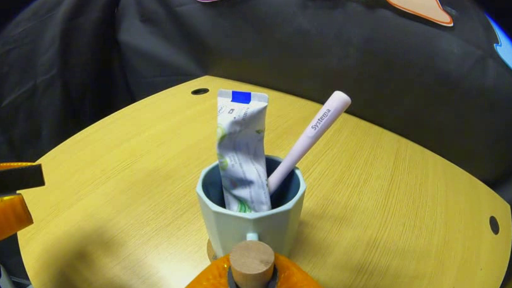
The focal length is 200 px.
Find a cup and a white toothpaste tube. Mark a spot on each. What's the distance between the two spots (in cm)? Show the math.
Cup: at (267, 226), depth: about 10.5 cm
White toothpaste tube: at (242, 105), depth: about 11.1 cm
Offset across the image: about 7.8 cm
Depth offset = 11.1 - 10.5 = 0.6 cm
Total distance = sqrt(offset across the image^2 + depth offset^2) = sqrt(7.8^2 + 0.6^2) = 7.8 cm
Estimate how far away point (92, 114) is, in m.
0.67
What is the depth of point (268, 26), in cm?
40.1
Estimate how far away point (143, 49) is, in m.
0.59
